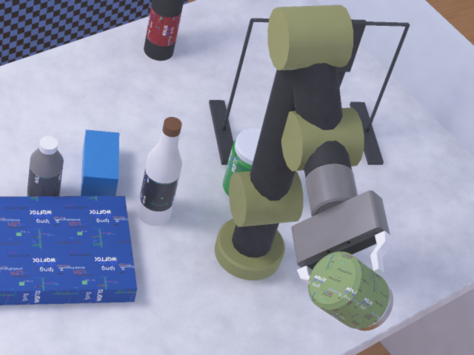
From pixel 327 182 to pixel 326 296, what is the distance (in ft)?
0.62

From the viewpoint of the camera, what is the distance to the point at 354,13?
2.56 m

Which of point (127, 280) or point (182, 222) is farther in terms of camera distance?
point (182, 222)

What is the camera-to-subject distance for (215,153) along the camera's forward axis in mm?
2296

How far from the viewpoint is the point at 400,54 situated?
8.161 ft

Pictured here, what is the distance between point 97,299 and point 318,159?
464mm

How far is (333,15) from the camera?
1.77 metres

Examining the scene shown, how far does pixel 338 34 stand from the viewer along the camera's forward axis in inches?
69.34

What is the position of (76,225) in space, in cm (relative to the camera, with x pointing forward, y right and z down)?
(207.3, -27.0, 8.2)

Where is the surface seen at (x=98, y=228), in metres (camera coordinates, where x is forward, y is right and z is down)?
(2.079, -0.233, 0.086)

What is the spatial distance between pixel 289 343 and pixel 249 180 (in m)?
0.28

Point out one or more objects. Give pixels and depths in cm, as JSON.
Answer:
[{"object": "block", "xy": [100, 163], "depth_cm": 215.5}, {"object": "bottle", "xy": [161, 176], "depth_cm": 205.7}]

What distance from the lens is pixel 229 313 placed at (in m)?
2.06

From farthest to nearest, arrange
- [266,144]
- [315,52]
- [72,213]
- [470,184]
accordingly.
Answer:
[470,184], [72,213], [266,144], [315,52]

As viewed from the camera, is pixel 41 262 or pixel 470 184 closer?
pixel 41 262

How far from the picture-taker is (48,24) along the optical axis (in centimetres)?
283.9

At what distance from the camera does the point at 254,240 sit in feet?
6.79

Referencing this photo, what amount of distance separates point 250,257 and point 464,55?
1.963 ft
